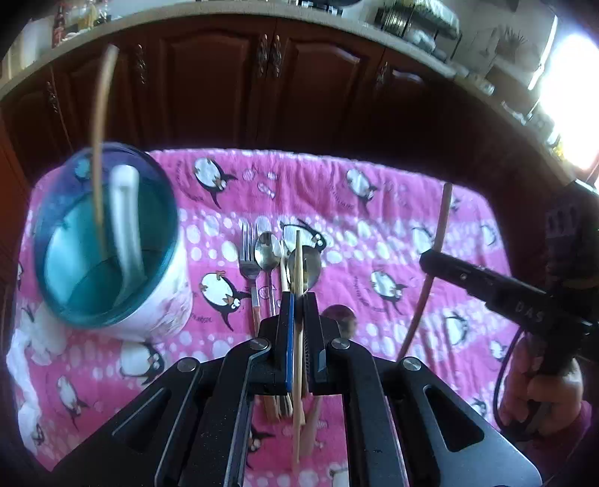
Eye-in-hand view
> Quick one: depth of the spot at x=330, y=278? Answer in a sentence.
The photo places the spot at x=330, y=278 at a depth of 252 mm.
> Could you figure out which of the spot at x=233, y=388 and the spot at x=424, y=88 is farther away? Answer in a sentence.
Of the spot at x=233, y=388 and the spot at x=424, y=88, the more remote from the camera is the spot at x=424, y=88.
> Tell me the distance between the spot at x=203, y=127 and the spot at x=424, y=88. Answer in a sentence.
The segment joining the spot at x=203, y=127 and the spot at x=424, y=88 has a length of 914 mm.
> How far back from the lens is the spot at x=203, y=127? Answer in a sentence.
From the look of it, the spot at x=203, y=127 is 709 mm from the camera.
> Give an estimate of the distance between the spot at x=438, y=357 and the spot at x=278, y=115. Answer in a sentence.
In the real scene, the spot at x=438, y=357 and the spot at x=278, y=115 are separated by 840 mm, point to point.
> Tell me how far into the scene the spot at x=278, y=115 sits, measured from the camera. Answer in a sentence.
The camera sees the spot at x=278, y=115 at a depth of 746 mm.
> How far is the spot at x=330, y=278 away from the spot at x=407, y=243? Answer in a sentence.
Measured in 3D, the distance from the spot at x=330, y=278 to the spot at x=407, y=243 is 135 mm.
